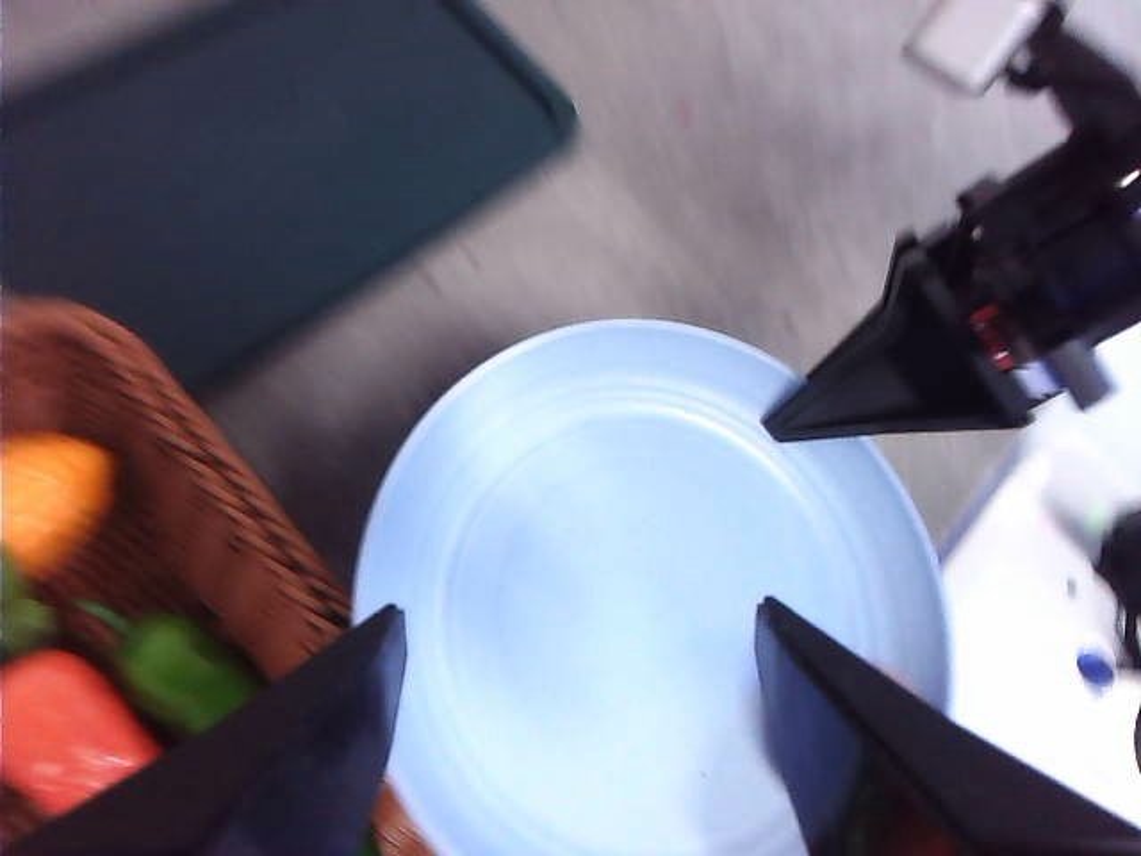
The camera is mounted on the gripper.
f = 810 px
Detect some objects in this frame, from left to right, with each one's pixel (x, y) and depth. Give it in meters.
green bell pepper: [27, 623]; 0.260 m
orange vegetable: [56, 487]; 0.269 m
orange vegetable: [66, 733]; 0.242 m
green bell pepper: [180, 676]; 0.260 m
brown wicker basket: [189, 530]; 0.282 m
dark green tray: [211, 186]; 0.373 m
light blue plate: [580, 543]; 0.281 m

